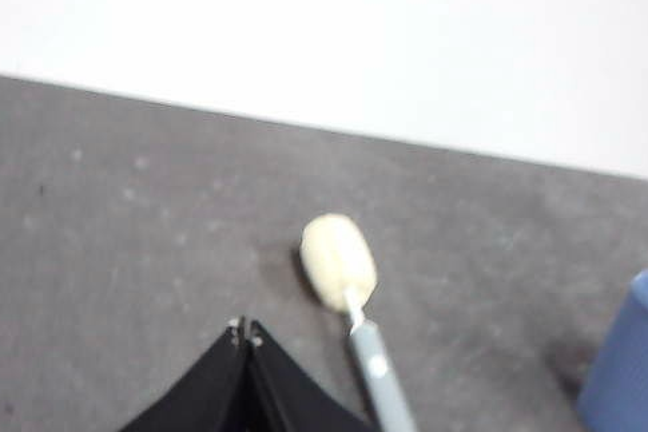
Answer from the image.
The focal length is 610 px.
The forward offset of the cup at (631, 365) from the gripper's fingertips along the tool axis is 24.6 cm.
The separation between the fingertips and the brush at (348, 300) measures 35.5 cm.
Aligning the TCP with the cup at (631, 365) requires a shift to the right.
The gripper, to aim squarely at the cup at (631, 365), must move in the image down.
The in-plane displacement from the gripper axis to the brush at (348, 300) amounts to 7.8 cm right and 15.2 cm down.
